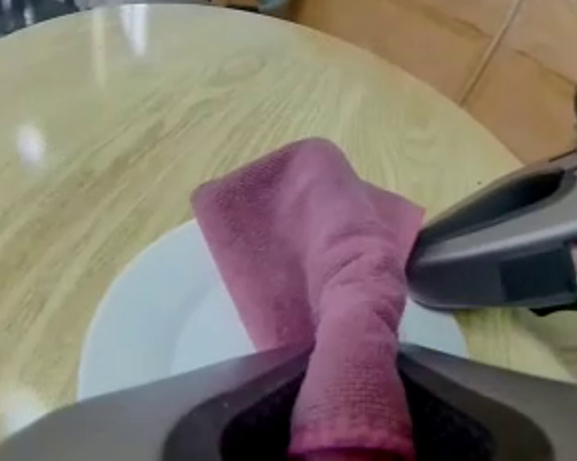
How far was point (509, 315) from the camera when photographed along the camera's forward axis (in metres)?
0.159

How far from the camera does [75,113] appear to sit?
0.179m

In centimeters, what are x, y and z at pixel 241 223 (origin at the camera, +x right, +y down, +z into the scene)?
(-2.1, -0.3, 13.8)

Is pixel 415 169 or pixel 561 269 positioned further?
pixel 415 169

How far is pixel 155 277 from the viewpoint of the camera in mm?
127

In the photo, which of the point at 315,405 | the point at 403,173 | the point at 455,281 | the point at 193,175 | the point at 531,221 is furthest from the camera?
the point at 403,173

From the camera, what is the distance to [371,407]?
2.66 inches

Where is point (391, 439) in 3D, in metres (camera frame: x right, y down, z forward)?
(0.022, 0.051, 0.063)

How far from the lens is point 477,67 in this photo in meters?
0.638

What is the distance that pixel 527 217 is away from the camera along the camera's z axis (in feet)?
0.333

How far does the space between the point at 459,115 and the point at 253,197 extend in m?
0.348

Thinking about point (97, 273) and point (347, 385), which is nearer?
point (347, 385)

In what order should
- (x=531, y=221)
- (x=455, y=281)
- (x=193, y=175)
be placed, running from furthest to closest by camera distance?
(x=193, y=175) → (x=455, y=281) → (x=531, y=221)

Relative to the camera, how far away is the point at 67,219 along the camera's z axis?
0.137 metres

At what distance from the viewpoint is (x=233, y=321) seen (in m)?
0.129

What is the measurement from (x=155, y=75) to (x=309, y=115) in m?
0.134

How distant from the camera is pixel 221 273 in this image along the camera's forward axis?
0.455 feet

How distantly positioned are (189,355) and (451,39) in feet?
3.043

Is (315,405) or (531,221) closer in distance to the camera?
(315,405)

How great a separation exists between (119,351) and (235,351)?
0.045 m

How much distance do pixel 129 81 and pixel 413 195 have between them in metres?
0.239

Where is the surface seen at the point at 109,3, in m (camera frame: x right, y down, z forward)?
(-1.176, -1.339, 1.466)

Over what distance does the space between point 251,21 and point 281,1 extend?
691 millimetres
